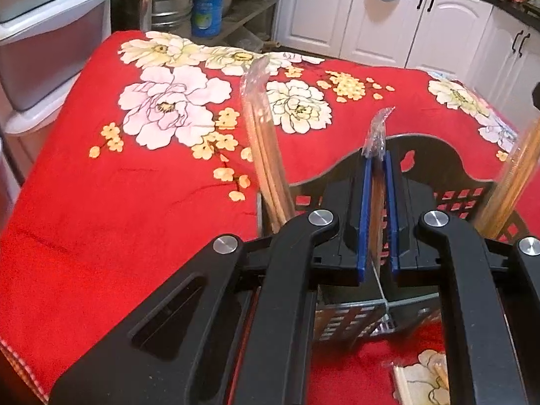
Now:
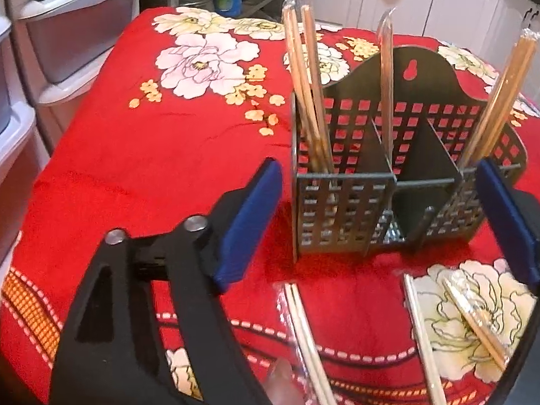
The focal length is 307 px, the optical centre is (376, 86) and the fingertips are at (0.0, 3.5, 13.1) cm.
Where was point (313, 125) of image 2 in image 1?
[280, 211]
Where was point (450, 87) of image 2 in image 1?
[451, 170]
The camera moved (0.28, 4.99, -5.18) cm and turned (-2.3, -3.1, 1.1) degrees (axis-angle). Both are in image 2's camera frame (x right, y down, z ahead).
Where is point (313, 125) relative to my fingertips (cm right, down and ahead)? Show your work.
In image 1: (280, 211)
Lens distortion: too large to triangulate
Depth by eye ≈ 21.3 cm
Right of the camera ≈ -4.5 cm
Down from the camera ≈ 2.8 cm
From the fingertips = (right, down, depth) - fingertips = (-4.5, 2.8, 21.3) - (0.0, 3.5, 13.1) = (-4.5, -0.7, 8.2) cm
Is that point where the fingertips would close? no
